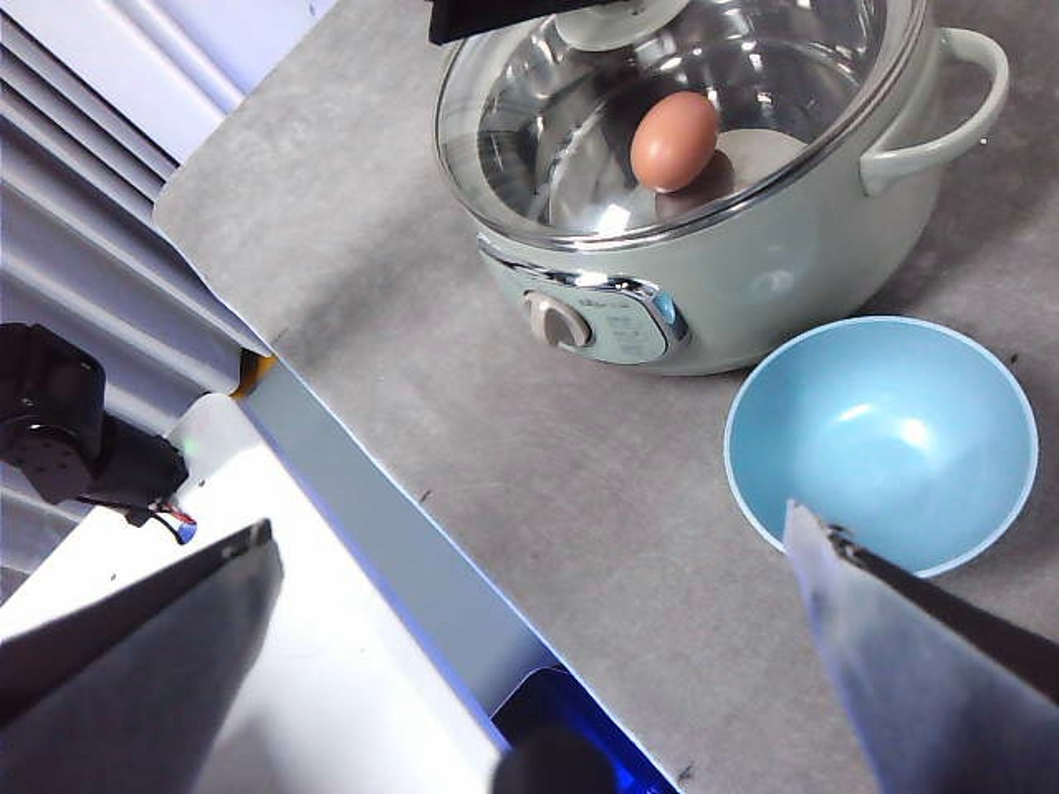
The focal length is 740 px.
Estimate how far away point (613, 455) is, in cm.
42.5
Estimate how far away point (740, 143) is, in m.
0.456
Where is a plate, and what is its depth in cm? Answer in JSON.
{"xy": [886, 439], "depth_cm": 35.2}
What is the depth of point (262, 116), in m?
0.770
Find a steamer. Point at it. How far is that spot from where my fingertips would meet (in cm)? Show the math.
Where the fingertips would meet: pixel (541, 538), depth ~ 13.4 cm
Steamer: pixel (743, 283), depth ~ 32.8 cm
Forward = object depth - fingertip depth = 32.8 - 13.4 = 19.4 cm
Right of the fingertips ~ 8.9 cm
Down from the fingertips ~ -7.5 cm
Distance = sqrt(forward**2 + right**2 + down**2) = sqrt(19.4**2 + 8.9**2 + (-7.5)**2) = 22.6 cm
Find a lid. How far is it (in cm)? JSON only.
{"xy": [548, 114], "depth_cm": 45.2}
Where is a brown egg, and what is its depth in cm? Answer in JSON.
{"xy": [675, 141], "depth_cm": 39.6}
